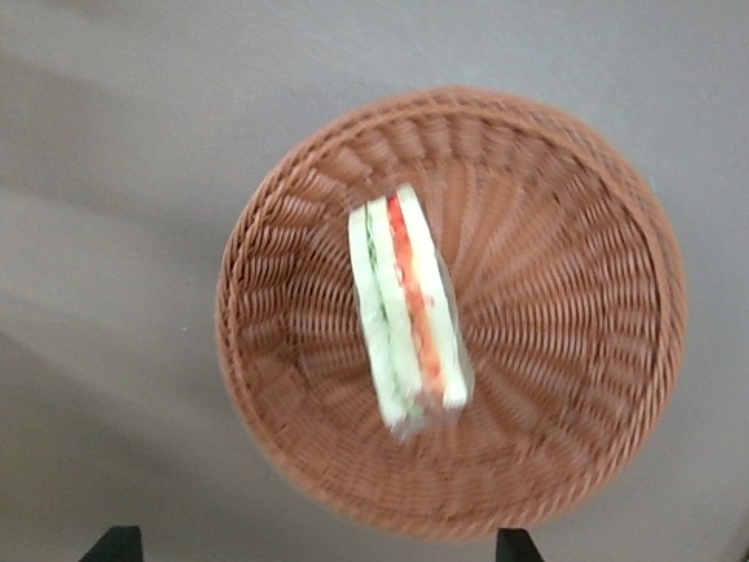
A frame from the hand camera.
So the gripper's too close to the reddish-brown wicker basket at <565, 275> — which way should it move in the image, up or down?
down
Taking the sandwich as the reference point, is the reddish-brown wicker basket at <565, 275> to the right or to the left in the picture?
right
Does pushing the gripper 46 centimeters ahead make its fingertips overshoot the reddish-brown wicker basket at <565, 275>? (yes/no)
yes
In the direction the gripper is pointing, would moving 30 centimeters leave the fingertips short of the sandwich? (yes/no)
no
